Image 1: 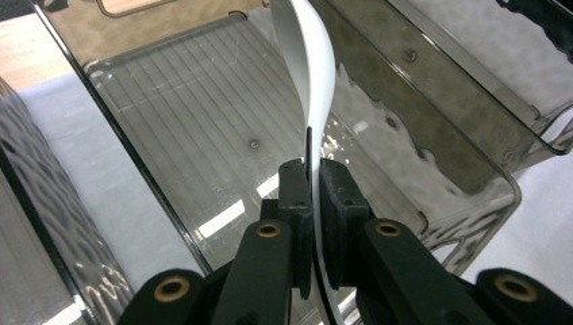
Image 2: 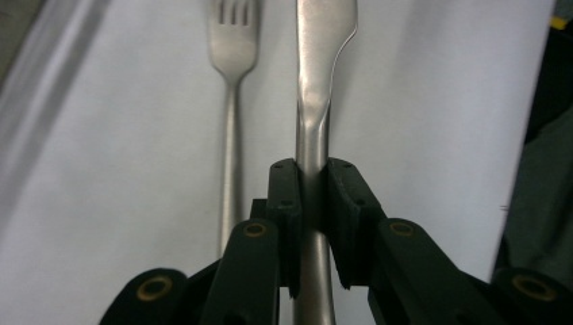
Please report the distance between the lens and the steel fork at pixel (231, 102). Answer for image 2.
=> around 5.5 inches
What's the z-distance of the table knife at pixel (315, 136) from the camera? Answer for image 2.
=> around 3.6 inches
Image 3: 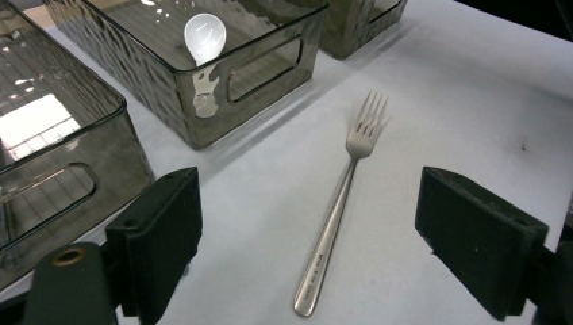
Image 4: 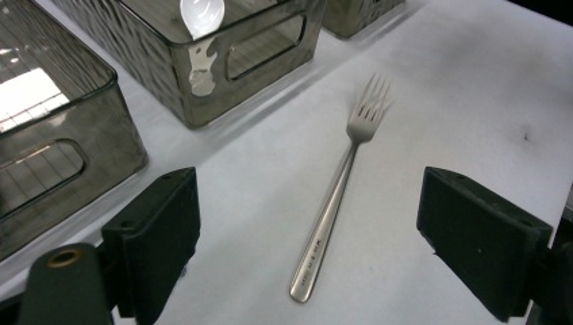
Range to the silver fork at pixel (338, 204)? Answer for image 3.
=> around 8.5 inches
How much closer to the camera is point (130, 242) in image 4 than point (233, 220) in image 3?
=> 5.6 inches
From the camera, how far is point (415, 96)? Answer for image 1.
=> around 6.9 inches
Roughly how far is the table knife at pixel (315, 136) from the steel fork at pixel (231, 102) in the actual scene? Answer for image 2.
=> around 2.5 inches
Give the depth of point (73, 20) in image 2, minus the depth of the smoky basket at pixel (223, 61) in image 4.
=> -2.3 inches
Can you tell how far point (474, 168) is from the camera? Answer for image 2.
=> around 5.9 inches
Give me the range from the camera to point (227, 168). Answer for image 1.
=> around 8.2 inches
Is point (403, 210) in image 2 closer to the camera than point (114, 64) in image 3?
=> yes
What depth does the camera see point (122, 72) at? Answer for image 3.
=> around 9.8 inches
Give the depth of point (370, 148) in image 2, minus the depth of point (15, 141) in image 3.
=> -3.1 inches
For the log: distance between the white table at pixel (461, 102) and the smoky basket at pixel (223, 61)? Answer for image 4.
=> around 9.2 inches
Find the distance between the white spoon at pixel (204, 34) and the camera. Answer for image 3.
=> around 11.9 inches
